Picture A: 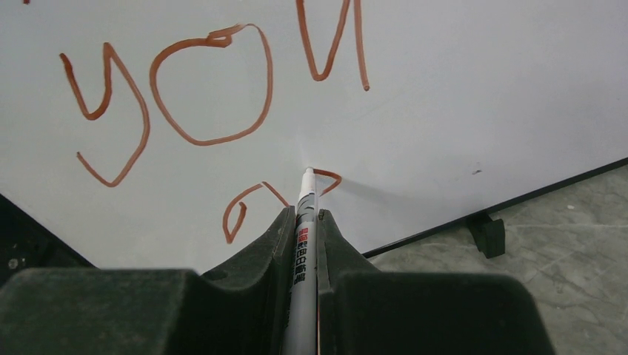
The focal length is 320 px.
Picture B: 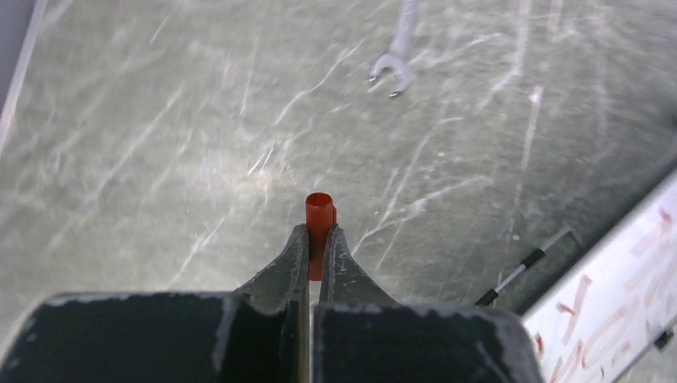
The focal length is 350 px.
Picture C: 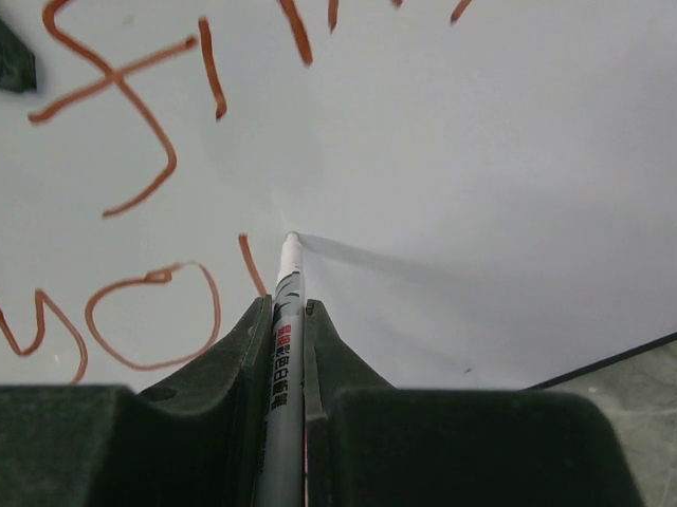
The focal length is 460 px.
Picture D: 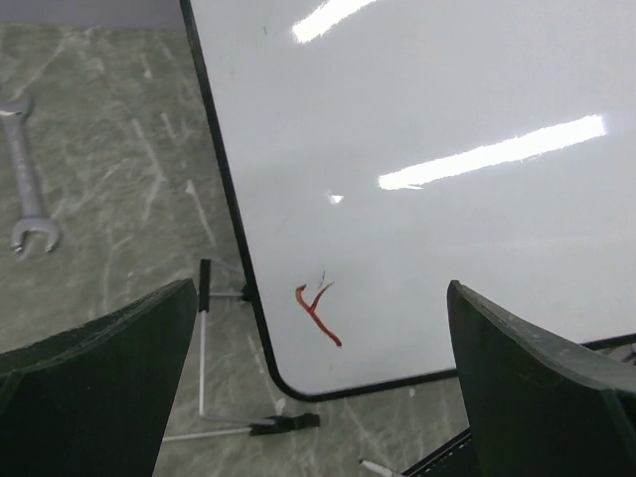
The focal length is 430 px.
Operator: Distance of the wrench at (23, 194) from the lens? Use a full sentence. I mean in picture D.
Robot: The depth of the wrench at (23, 194) is 48.0 cm.
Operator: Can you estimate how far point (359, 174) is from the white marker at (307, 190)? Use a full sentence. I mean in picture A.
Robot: A string stretched from the white marker at (307, 190) to point (359, 174) would measure 4.2 cm.
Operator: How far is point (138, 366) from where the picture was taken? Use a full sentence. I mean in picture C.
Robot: Relative to the camera, point (138, 366) sits at a depth of 21.6 cm.
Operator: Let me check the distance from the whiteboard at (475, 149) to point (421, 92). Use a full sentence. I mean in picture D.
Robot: Point (421, 92) lies at a distance from the whiteboard at (475, 149) of about 4.3 cm.
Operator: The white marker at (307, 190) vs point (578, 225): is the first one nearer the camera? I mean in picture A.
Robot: yes
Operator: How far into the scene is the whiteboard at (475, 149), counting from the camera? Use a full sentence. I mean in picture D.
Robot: From the lens, the whiteboard at (475, 149) is about 23.3 cm away.
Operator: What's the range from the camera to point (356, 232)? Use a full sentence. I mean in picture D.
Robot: The scene depth at point (356, 232) is 24.3 cm.
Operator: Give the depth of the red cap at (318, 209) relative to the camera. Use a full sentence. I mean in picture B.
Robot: The scene depth at the red cap at (318, 209) is 13.4 cm.
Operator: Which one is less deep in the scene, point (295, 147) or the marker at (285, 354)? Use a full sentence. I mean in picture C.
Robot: In the comparison between point (295, 147) and the marker at (285, 354), the closer to the camera is the marker at (285, 354).
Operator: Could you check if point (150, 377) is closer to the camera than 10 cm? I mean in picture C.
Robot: no
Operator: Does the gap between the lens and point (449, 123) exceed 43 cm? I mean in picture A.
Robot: no
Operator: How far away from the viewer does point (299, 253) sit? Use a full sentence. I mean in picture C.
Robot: The camera is separated from point (299, 253) by 17.6 cm.
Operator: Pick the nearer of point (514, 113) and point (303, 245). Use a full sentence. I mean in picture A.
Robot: Comparing point (514, 113) with point (303, 245), the nearer to the camera is point (303, 245).
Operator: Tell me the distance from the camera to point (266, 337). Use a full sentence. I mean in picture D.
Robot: From where the picture was taken, point (266, 337) is about 25.2 cm away.
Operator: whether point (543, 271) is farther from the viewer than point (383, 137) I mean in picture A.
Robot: yes
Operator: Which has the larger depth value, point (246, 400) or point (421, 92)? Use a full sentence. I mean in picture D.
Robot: Of point (246, 400) and point (421, 92), the more distant from the viewpoint is point (246, 400).
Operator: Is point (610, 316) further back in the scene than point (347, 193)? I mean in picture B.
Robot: no
